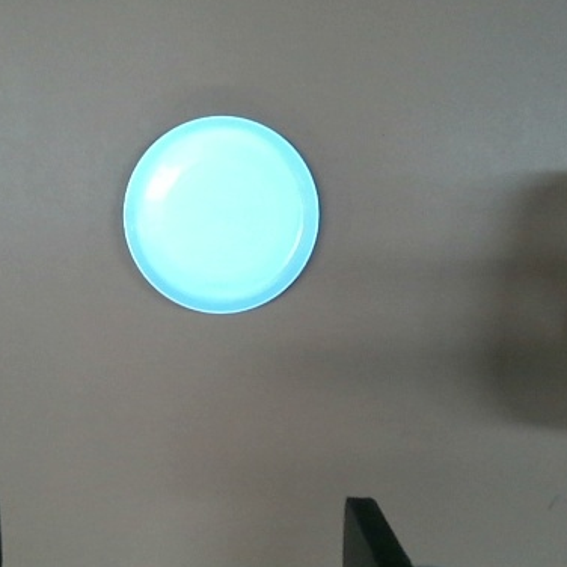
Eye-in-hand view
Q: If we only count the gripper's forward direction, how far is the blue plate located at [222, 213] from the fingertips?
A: 16.2 in
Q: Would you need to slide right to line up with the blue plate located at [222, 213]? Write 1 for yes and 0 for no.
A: 1
